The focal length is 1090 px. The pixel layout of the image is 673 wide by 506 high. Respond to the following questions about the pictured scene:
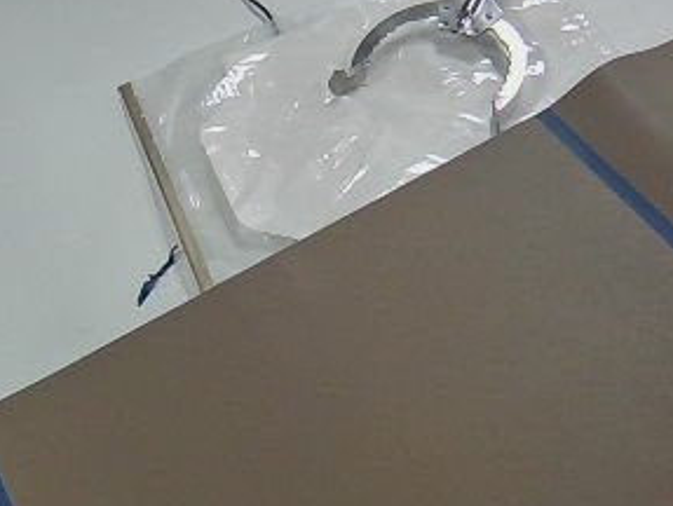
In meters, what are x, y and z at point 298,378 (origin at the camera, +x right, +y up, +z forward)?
(-0.021, -0.071, 0.612)

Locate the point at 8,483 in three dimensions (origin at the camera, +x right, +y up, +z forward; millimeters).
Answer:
(-184, -129, 593)

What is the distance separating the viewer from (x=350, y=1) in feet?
3.122

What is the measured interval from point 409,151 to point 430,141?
0.018m

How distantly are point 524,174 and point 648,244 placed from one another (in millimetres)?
88

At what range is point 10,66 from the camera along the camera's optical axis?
967 mm

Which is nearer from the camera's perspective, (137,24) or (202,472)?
(202,472)

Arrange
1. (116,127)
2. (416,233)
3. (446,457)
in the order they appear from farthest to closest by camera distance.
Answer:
1. (116,127)
2. (416,233)
3. (446,457)

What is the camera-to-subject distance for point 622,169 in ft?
2.204

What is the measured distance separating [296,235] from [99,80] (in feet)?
0.860

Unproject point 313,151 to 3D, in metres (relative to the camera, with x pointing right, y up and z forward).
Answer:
(-0.018, 0.078, 0.849)

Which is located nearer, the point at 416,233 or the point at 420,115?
the point at 416,233

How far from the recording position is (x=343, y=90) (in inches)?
34.70

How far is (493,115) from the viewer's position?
2.765 feet

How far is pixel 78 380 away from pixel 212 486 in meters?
0.113

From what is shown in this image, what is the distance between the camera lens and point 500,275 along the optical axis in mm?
638

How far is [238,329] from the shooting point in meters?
0.638

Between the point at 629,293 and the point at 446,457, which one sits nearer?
the point at 446,457

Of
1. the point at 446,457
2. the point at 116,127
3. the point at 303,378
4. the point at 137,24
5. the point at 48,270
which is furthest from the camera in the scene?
the point at 137,24

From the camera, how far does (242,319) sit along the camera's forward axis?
64.2 centimetres

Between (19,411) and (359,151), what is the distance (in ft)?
1.130

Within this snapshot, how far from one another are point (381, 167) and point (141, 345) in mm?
269

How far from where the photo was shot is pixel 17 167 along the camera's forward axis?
889mm
